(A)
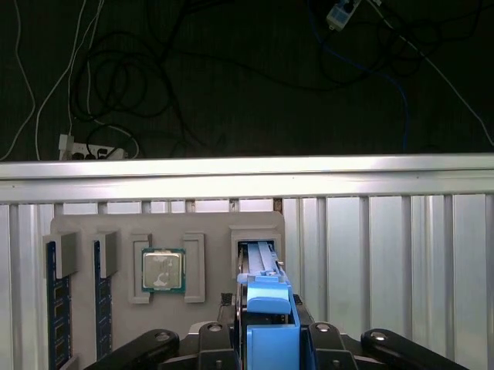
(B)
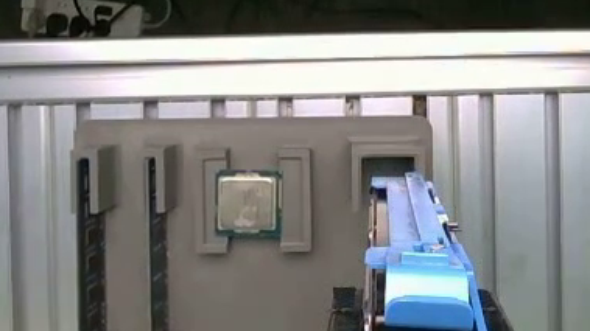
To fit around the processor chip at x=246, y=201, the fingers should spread 37 mm.
